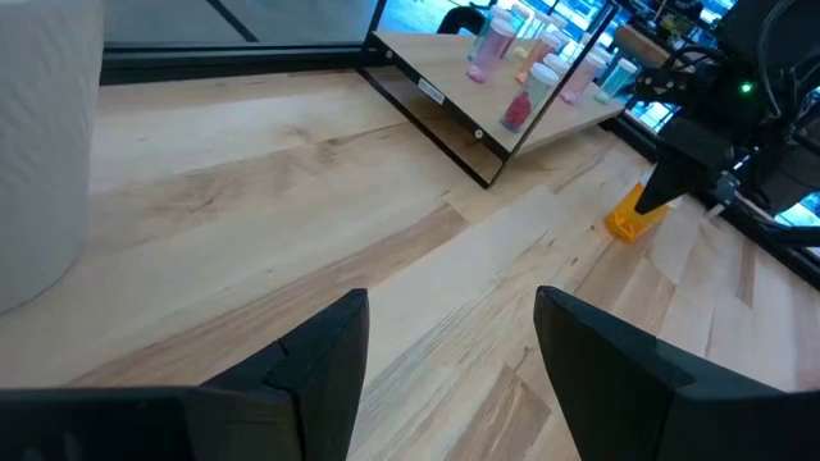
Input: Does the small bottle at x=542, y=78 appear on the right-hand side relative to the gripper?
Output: Yes.
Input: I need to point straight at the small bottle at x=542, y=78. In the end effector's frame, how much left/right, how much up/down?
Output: Right: 103mm; up: 61mm.
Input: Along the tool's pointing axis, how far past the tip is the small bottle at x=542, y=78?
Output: About 296mm.
